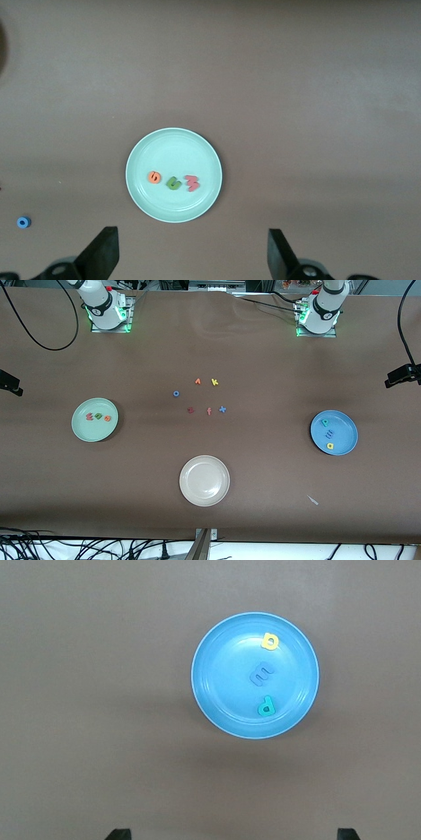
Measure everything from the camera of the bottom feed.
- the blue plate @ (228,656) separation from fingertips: 41 centimeters
